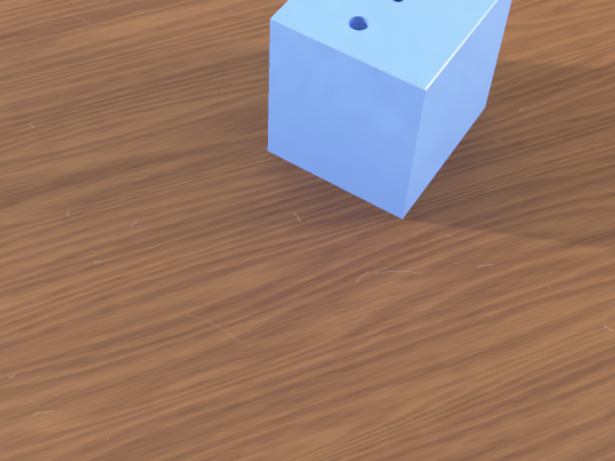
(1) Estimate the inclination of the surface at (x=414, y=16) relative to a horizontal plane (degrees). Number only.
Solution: 0
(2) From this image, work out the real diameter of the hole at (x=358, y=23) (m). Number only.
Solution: 0.007
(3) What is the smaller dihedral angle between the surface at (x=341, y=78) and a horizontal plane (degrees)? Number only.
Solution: 90
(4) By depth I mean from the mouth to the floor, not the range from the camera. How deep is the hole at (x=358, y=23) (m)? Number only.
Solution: 0.006
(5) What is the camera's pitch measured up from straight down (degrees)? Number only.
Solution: 37
